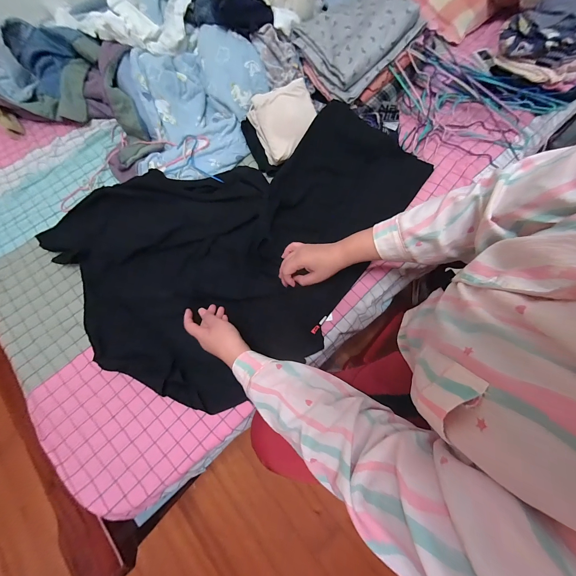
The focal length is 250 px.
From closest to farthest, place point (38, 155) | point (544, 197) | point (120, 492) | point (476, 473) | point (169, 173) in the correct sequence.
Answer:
point (476, 473) < point (544, 197) < point (120, 492) < point (169, 173) < point (38, 155)

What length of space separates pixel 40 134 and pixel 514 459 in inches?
46.91

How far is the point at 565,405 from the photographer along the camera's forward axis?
0.521 ft

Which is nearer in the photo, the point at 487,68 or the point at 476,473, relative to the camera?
the point at 476,473

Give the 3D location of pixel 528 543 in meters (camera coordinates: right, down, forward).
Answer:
(0.143, 0.152, 0.148)

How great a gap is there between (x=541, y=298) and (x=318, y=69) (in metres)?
0.783

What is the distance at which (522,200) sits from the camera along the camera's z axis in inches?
10.57

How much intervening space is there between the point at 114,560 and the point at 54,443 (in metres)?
0.245

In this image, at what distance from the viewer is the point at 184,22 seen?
69.3 centimetres

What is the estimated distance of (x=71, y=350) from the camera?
0.538 metres

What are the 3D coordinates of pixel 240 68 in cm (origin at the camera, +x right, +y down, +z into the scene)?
(-12.7, -58.9, 66.6)

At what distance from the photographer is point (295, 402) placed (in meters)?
0.355

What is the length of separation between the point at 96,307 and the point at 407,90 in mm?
986

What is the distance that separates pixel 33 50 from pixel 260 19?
0.616 meters

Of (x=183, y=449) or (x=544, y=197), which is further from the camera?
(x=183, y=449)

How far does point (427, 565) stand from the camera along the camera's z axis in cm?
18.9

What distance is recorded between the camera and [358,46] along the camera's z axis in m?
0.630

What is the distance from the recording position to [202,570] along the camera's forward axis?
836mm

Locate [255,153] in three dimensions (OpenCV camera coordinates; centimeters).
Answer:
(-9.5, -38.6, 71.2)

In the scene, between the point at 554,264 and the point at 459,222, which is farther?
the point at 459,222

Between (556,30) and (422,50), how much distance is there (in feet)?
0.946

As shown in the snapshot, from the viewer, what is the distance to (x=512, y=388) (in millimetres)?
189

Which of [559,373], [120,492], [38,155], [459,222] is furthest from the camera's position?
[38,155]
